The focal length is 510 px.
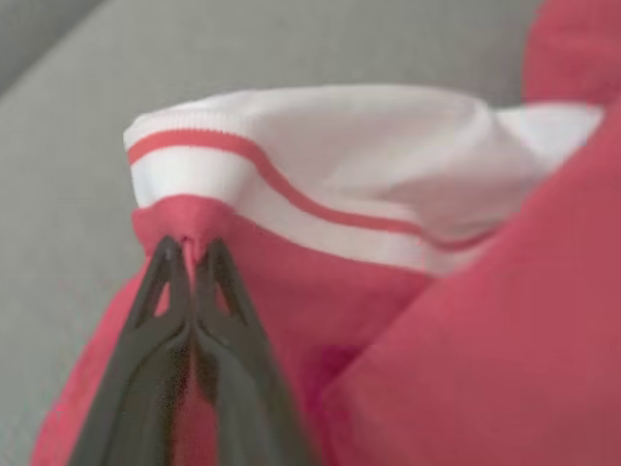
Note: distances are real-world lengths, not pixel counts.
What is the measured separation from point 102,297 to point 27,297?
0.100 feet

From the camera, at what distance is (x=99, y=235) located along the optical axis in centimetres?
18.1

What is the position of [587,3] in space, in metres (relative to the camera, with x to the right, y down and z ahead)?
(0.095, -0.080, 0.195)

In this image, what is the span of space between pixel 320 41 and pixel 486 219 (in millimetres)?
122

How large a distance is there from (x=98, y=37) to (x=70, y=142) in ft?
0.291

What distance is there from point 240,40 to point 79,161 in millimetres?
100

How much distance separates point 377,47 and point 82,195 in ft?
0.475

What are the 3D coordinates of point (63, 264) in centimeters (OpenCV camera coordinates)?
(-9.1, 1.2, 17.5)

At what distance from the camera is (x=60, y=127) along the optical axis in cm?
22.1

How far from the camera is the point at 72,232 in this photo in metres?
0.183

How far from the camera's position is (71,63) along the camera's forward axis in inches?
9.97

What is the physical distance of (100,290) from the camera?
0.168 meters

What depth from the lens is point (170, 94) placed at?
0.225 metres

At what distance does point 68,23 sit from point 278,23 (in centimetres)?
25.3

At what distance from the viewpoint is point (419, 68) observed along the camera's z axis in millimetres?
224

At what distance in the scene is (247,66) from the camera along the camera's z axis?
23.2 centimetres

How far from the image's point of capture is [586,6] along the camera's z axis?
0.638 ft

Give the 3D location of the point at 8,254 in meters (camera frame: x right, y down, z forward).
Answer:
(-0.117, 0.009, 0.180)
